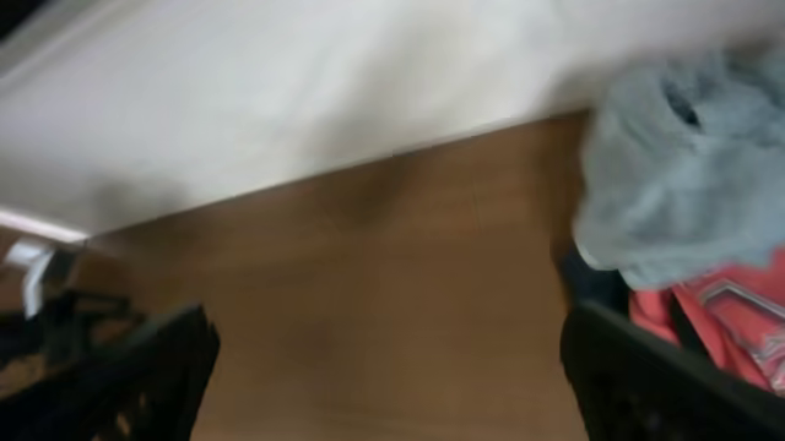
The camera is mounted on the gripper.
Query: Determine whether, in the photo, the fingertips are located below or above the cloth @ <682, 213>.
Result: Below
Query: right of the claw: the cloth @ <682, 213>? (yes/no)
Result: Yes
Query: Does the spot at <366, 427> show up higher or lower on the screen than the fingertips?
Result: Lower
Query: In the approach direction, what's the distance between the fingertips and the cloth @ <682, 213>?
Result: 0.173 meters
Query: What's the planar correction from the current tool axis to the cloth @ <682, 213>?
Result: 0.196 meters to the right / 0.036 meters down
